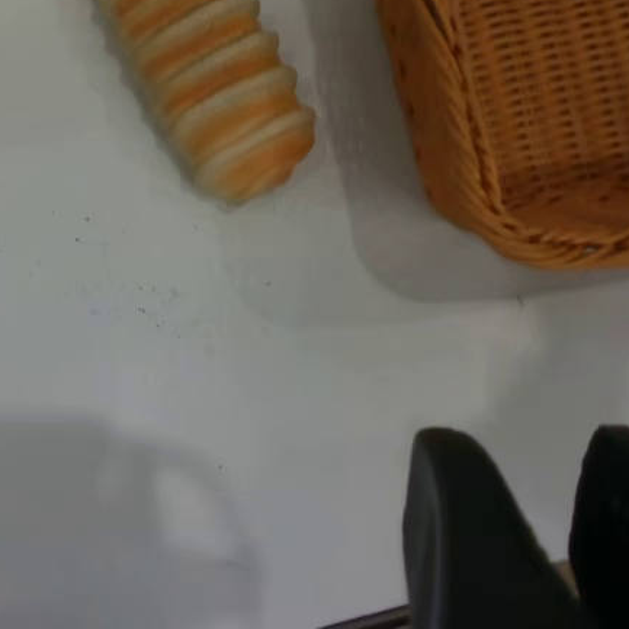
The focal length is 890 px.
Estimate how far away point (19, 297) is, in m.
0.382
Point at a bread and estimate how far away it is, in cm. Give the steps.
Position in the image: (182, 12)
Edges: (140, 78), (257, 19)
Apparent span = √((257 − 140)² + (78 − 19)²) = 131 px
Real span ≈ 5.6 cm
Depth = focal length × real span ÷ apparent span = 890 × 5.6 ÷ 131 = 38.0 cm
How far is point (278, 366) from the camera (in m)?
0.398
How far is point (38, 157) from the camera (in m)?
0.392
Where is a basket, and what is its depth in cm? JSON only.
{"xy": [514, 32], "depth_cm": 43.3}
